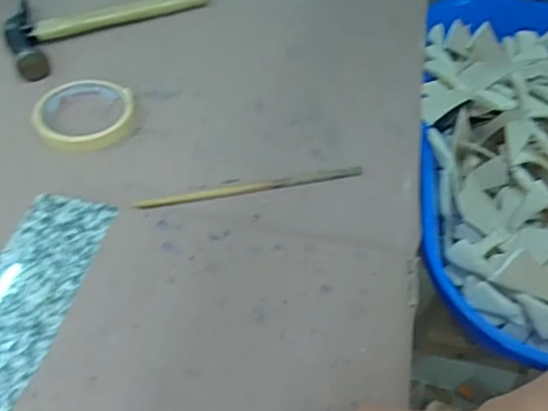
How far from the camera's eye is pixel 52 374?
34.4cm

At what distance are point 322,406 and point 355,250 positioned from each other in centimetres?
12.4

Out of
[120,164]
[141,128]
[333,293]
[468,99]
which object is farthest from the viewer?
[468,99]

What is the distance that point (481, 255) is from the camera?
1.924ft

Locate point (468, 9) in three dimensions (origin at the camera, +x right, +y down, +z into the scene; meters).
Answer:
(0.284, -0.286, 0.796)

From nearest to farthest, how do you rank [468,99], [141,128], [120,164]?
[120,164]
[141,128]
[468,99]

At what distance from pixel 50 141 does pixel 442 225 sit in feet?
1.433

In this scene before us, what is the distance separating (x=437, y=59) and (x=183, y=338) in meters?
0.516

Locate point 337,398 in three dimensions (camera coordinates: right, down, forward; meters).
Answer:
(0.039, 0.119, 0.336)

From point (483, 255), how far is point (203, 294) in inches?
13.48

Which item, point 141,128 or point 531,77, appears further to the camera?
point 531,77

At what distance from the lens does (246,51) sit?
0.759 metres

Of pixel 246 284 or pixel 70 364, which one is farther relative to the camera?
pixel 246 284

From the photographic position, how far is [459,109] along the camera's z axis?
658 mm

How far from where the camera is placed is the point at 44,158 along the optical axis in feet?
1.621

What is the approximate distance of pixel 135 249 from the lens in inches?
16.07

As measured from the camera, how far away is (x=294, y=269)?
0.399 meters

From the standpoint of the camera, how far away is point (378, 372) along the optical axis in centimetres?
34.7

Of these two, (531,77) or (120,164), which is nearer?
(120,164)

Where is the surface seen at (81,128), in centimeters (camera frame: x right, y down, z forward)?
(-19.0, -7.5, 53.8)

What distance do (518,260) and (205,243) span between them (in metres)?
0.328

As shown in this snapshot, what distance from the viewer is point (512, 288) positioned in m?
0.550

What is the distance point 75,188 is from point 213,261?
15.4 cm
